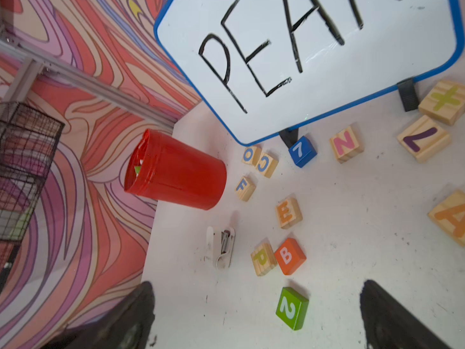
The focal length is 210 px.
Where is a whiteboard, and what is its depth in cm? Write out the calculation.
Position in the image: (277, 71)
Endpoints: (174, 62), (453, 62)
Size in the image = 453 - 174 = 279 px
Actual size ≈ 34.3 cm
Depth = focal length * actual size / size in the image = 210 * 34.3 / 279 = 25.8 cm
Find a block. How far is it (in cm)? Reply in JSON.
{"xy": [461, 216], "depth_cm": 17.0}
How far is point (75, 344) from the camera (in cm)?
6.3
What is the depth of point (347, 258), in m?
0.23
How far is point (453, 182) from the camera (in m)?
0.19
